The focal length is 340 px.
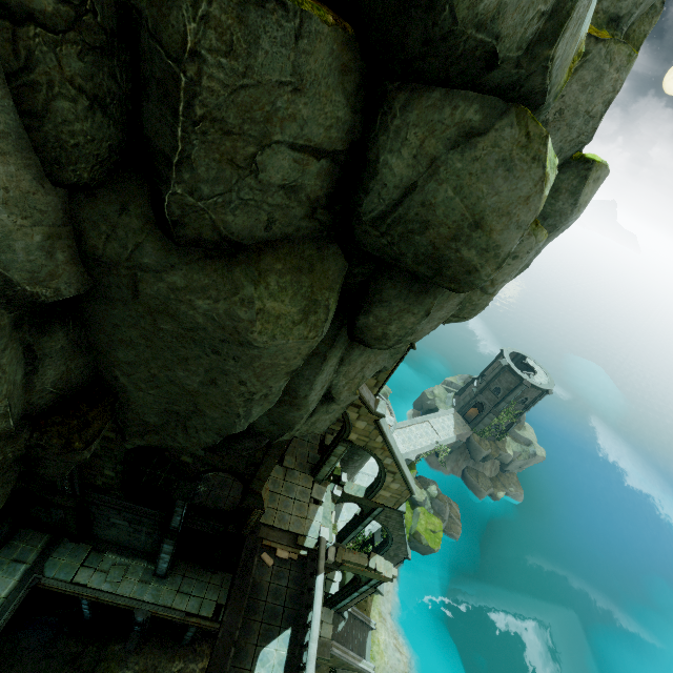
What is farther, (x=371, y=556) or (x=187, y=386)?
(x=371, y=556)

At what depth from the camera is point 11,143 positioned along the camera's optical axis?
101 inches

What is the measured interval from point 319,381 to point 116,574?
21.8 m

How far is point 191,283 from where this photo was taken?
3.71 meters

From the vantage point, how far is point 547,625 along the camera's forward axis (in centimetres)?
4109

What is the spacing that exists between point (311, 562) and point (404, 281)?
59.8ft

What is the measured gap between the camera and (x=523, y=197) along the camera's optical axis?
3414mm

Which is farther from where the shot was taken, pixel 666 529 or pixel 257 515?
pixel 666 529

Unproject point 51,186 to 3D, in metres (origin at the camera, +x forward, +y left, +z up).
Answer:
(2.95, 2.50, 1.31)

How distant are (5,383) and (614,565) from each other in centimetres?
7169

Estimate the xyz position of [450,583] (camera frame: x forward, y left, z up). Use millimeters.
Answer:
(37781, -12810, -27687)

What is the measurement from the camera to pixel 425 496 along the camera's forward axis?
1416 inches

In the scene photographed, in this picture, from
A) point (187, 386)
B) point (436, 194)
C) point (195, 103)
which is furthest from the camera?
point (187, 386)

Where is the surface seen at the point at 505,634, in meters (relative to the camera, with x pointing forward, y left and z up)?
(37.97, -19.04, -33.64)

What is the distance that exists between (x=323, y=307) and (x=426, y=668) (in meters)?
36.6

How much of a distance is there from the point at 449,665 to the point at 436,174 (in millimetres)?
40471

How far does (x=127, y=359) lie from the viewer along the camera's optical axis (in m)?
4.94

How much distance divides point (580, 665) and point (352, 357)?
53.2m

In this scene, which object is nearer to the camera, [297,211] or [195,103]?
[195,103]

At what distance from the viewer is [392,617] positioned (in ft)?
95.3

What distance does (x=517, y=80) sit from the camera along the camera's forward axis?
9.27 feet

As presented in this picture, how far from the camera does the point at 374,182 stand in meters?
3.44

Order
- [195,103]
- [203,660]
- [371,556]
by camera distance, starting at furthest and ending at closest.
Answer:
[203,660] → [371,556] → [195,103]
